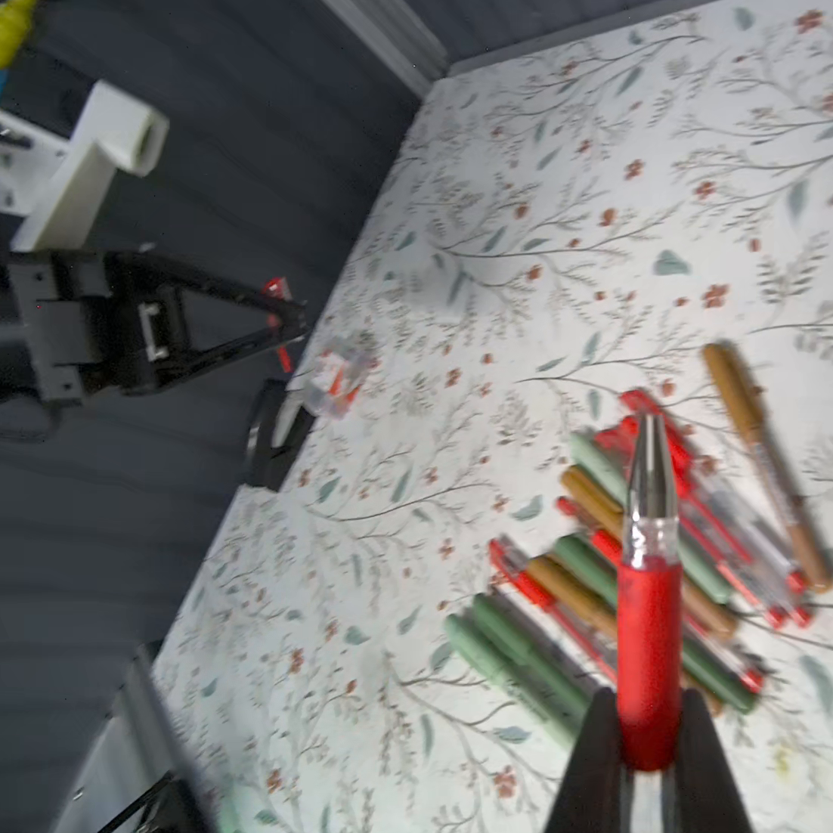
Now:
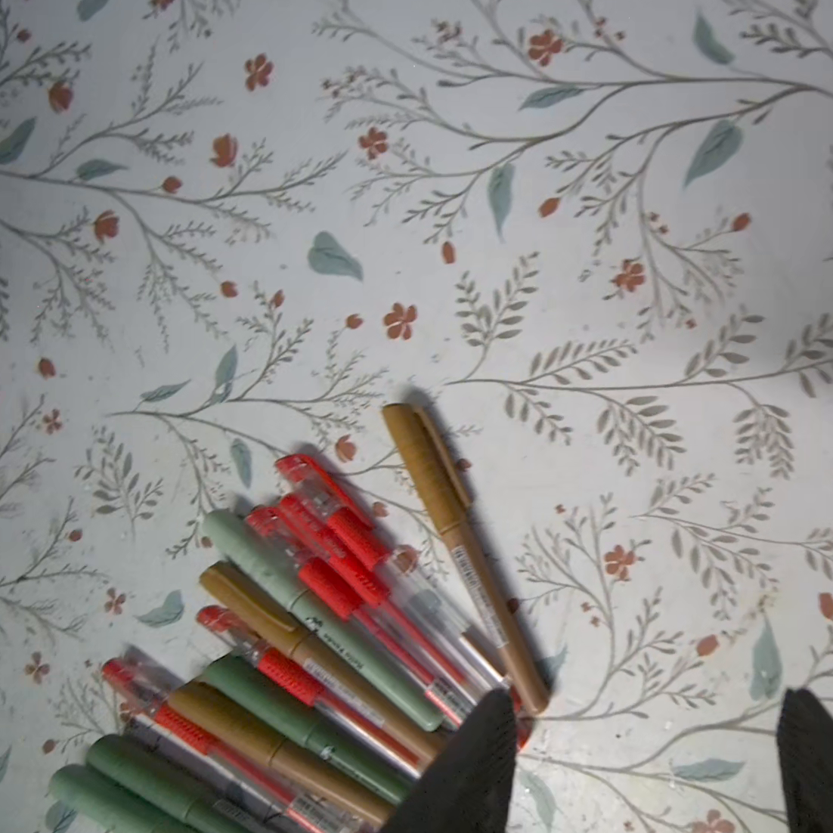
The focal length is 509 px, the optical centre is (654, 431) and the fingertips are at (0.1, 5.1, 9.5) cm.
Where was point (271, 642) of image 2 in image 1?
[603, 523]
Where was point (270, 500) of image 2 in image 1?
[610, 427]
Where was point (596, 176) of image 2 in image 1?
out of view
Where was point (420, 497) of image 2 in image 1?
[727, 415]
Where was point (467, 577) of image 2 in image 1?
[759, 477]
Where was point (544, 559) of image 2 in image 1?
[828, 461]
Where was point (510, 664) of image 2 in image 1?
[796, 550]
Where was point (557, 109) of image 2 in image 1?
out of view
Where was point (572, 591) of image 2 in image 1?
out of view
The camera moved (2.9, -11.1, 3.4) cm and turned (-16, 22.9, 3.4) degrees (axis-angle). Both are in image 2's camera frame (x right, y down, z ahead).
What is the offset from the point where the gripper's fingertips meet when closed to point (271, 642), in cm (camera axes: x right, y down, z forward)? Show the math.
Same point in image 1: (603, 523)
Lens distortion: small
With the camera's turn undone = (603, 523) rotated by (16, -22.9, -3.4) degrees = (379, 390)
Shift in y = 390 - 642 = -252 px
Pixels from centre = 390 - 431 = -41 px
Depth = (focal length * move down - pixels from centre * move ahead) / shift = (509 * (-11.1) - (-41) * 3.4) / (-252) = (-5649.9 - (-139.4)) / (-252) = -5510.5 / (-252) = 21.9 cm
Right of the camera ~ -16.5 cm
Down from the camera ~ 8.5 cm
From the fingertips = (right, down, depth) - fingertips = (-16.5, 8.5, 21.9) - (0.1, 5.1, 9.5) = (-16.6, 3.4, 12.4) cm
Would closing now pinch that exact spot? no
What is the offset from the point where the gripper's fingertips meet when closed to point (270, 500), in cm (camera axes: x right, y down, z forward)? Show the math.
Same point in image 1: (610, 427)
Lens distortion: small
With the camera's turn undone = (610, 427) rotated by (16, -22.9, -3.4) degrees = (371, 278)
Shift in y = 278 - 500 = -222 px
Pixels from centre = 278 - 431 = -153 px
Depth = (focal length * move down - pixels from centre * move ahead) / shift = (509 * (-11.1) - (-153) * 3.4) / (-222) = (-5649.9 - (-520.2)) / (-222) = -5129.7 / (-222) = 23.1 cm
Right of the camera = (x - centre x) * depth / focal length = (270 - 654) * 23.1 / 509 = -17.4 cm
Down from the camera = (y - centre y) * depth / focal length = (500 - 431) * 23.1 / 509 = 3.1 cm
From the fingertips = (right, down, depth) - fingertips = (-17.4, 3.1, 23.1) - (0.1, 5.1, 9.5) = (-17.5, -2.0, 13.6) cm
Would closing now pinch that exact spot? no
